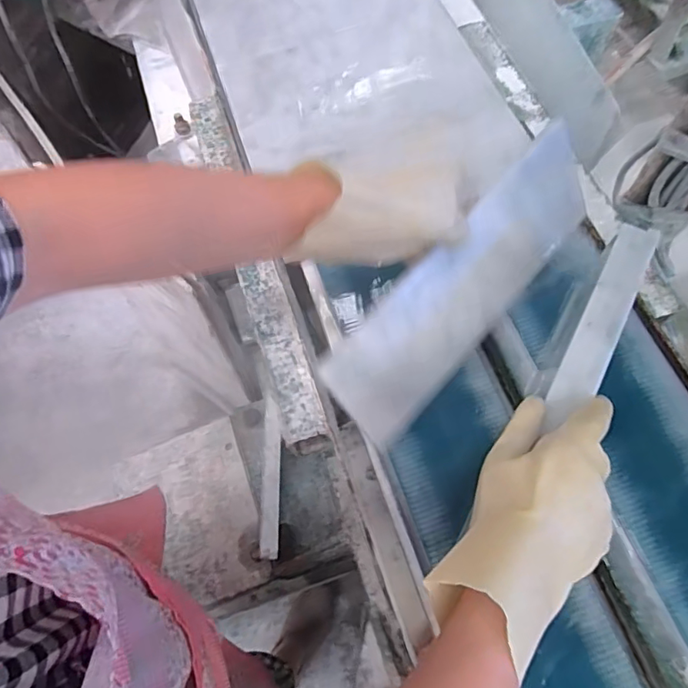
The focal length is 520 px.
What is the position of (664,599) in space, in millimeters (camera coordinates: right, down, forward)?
(248, 198, 403)

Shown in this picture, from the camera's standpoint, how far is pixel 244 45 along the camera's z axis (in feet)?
2.241

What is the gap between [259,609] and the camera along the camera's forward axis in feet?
3.662

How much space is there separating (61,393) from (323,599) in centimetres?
84.2

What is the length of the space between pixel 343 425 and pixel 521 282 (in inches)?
10.54

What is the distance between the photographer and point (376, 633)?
525mm

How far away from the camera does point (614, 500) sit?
1.422ft

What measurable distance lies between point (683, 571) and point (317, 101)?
1.963 feet

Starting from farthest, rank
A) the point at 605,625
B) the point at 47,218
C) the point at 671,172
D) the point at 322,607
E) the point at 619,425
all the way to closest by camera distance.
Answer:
1. the point at 322,607
2. the point at 671,172
3. the point at 619,425
4. the point at 605,625
5. the point at 47,218

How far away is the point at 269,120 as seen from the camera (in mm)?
619

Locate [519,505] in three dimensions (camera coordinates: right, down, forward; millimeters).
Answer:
(98, 90, 291)

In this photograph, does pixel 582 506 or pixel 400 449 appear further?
pixel 400 449

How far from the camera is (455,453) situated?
458mm

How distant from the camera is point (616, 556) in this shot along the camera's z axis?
42.3 cm

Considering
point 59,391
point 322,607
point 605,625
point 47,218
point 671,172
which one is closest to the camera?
point 47,218

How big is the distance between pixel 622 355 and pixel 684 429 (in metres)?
0.080

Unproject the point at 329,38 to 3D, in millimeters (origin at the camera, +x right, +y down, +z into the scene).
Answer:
(-19, -399, 680)

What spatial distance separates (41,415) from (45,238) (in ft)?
4.114

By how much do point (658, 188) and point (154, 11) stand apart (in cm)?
74.6

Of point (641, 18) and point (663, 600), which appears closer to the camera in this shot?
point (663, 600)

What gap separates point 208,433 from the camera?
2.818 ft

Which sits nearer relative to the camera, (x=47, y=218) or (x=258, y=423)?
(x=47, y=218)

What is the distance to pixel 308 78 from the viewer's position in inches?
25.67
